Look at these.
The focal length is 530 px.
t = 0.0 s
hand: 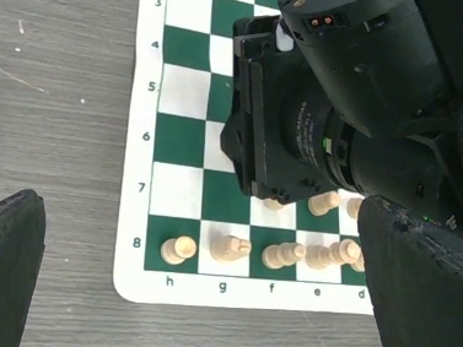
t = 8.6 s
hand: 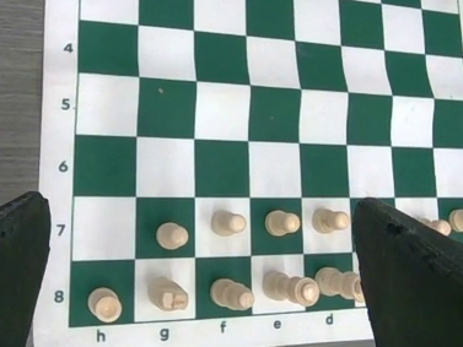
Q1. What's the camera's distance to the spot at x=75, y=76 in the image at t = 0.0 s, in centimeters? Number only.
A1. 36.0

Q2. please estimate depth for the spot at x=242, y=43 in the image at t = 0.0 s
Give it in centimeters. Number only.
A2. 25.5

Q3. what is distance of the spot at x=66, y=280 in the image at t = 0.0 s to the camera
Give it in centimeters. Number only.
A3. 32.6

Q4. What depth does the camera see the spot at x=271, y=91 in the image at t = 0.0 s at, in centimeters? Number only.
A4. 26.2

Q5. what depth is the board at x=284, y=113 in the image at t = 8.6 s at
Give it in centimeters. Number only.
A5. 35.9

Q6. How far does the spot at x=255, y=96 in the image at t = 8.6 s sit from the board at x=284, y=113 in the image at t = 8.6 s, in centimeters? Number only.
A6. 2.3

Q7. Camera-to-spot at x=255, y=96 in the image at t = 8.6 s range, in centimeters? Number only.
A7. 35.1

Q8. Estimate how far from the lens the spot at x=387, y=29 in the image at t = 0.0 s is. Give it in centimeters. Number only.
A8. 15.0

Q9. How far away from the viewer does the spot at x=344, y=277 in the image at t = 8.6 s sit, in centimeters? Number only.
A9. 33.8

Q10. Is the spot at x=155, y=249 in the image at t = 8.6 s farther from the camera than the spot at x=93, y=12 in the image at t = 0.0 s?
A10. no

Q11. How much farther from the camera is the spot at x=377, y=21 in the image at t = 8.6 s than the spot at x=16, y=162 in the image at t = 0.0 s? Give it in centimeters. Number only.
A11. 6.5

